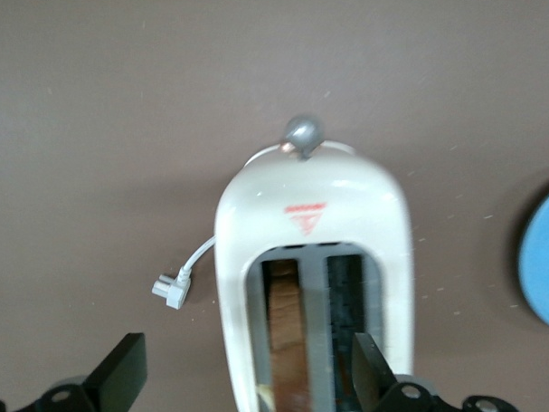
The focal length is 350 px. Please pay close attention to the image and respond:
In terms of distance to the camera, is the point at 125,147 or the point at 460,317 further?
the point at 460,317

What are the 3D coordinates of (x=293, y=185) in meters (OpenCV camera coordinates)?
(0.011, -0.013, 0.212)

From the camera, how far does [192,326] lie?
416 mm

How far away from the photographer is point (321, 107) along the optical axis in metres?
0.356

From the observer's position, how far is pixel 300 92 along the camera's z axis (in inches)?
13.93

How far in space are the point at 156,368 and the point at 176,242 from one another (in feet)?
0.558

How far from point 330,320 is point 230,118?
225mm

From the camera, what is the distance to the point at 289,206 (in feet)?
0.697

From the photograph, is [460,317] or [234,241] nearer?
[234,241]

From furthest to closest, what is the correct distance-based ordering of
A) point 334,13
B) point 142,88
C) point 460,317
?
point 460,317 → point 142,88 → point 334,13

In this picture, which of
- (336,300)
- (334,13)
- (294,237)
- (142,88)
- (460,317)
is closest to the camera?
(294,237)

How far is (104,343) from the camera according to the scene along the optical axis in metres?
0.427

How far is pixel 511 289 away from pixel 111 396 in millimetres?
420

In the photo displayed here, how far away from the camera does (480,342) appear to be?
15.94 inches

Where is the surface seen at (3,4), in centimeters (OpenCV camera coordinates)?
(-27.0, -20.1, 34.7)

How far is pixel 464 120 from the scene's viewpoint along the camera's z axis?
13.90 inches

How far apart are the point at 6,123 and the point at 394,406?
44.8 cm

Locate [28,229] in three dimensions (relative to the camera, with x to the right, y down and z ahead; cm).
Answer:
(-28.4, 2.7, 39.9)

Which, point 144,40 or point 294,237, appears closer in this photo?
point 294,237

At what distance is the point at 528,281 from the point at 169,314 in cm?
39.7

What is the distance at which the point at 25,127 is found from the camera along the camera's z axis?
1.224ft

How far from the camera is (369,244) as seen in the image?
0.218 metres

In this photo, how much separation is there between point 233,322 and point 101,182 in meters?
0.244
